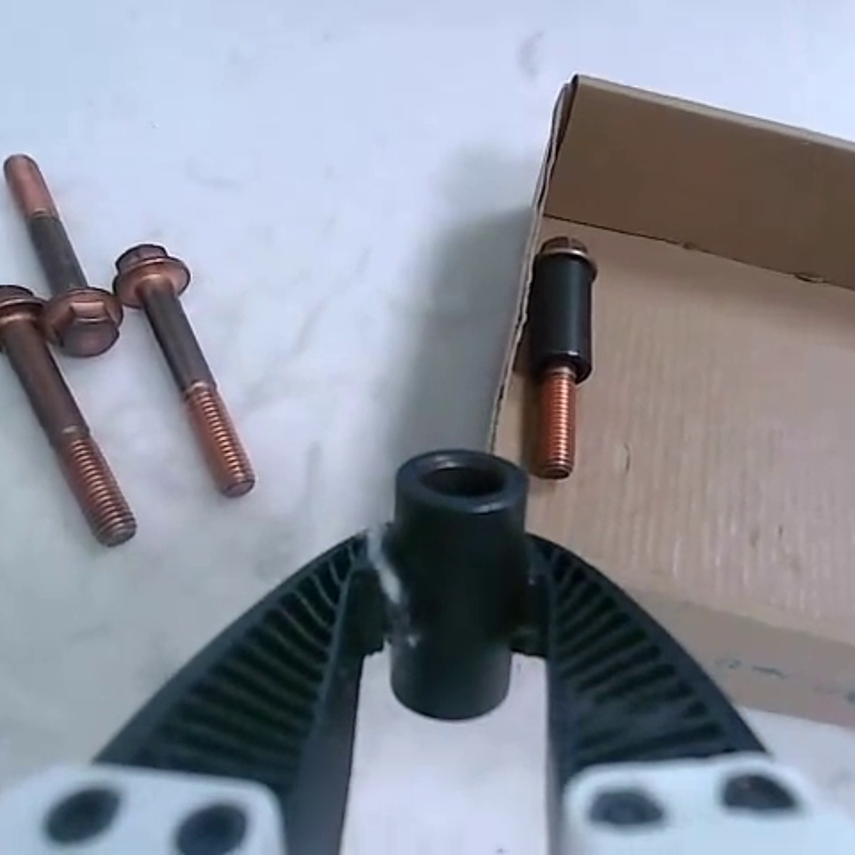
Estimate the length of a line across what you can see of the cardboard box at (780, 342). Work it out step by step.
True span ≈ 15.9 cm
Edges: (780, 127), (780, 709)
Span in pixels = 709 - 127 = 582 px
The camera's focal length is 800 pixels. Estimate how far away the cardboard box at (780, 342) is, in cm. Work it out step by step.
Distance = focal length · true span / span in pixels = 800 · 15.9 / 582 = 21.9 cm
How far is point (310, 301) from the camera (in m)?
0.245
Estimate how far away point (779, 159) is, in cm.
23.5
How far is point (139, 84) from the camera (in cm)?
28.4
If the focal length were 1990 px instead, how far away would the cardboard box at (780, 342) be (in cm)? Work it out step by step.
Distance = focal length · true span / span in pixels = 1990 · 15.9 / 582 = 54.4 cm
